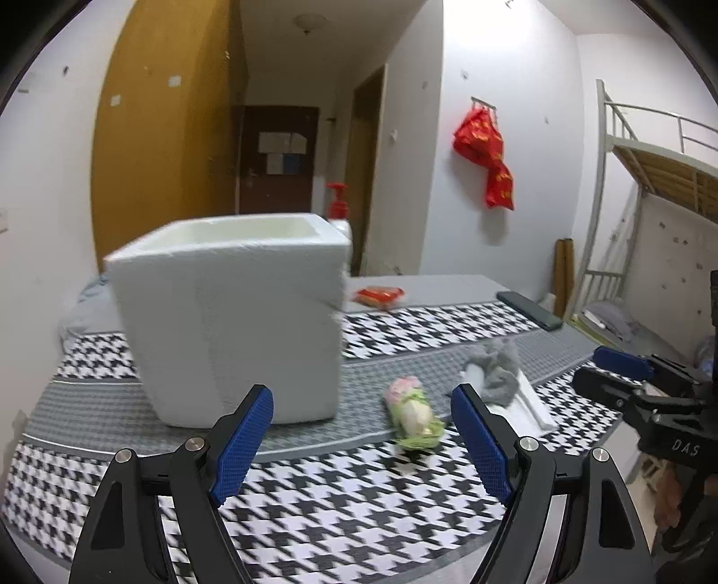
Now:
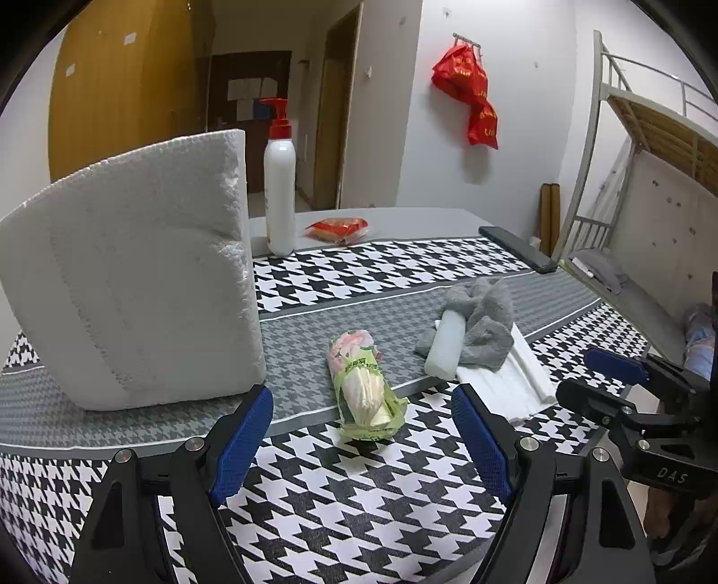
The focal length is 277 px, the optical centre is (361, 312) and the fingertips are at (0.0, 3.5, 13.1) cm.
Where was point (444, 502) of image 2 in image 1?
[470, 494]
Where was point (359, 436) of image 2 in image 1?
[413, 445]
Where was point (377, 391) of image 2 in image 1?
[427, 415]
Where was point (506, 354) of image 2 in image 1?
[514, 395]
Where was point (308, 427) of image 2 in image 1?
[373, 444]
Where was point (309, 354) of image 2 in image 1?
[369, 394]
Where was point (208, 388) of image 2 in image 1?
[295, 414]
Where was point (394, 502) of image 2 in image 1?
[435, 493]
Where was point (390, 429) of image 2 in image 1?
[434, 440]
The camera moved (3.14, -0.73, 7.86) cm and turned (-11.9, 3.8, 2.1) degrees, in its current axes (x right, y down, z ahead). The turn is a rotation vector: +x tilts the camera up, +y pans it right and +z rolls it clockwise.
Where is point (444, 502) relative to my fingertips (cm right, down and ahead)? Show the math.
In image 1: (470, 494)
Lens distortion: too large to triangulate
Estimated depth ≈ 12.9 cm
Right of the camera ≈ 4.9 cm
Down from the camera ≈ 11.1 cm
Offset = (right, down, depth) - fingertips = (4.9, 11.1, 12.9) - (0.0, 3.5, 13.1) = (4.9, 7.6, -0.2) cm
Between the fingers? no
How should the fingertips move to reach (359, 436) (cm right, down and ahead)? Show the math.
In image 1: (413, 445)
Lens distortion: too large to triangulate
Estimated depth ≈ 13.9 cm
Right of the camera ≈ -0.1 cm
Down from the camera ≈ 6.7 cm
Offset = (right, down, depth) - fingertips = (-0.1, 6.7, 13.9) - (0.0, 3.5, 13.1) = (-0.1, 3.2, 0.8) cm
Between the fingers? no
